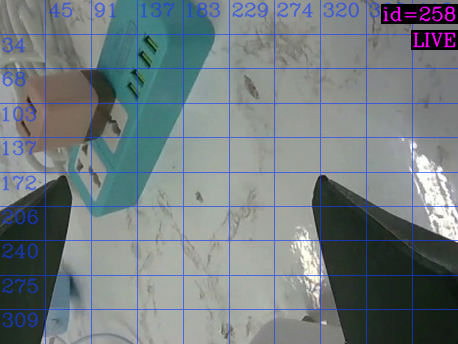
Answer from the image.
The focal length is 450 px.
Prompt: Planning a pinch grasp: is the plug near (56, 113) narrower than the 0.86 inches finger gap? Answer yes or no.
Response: No

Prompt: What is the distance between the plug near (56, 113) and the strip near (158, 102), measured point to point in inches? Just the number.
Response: 2.1

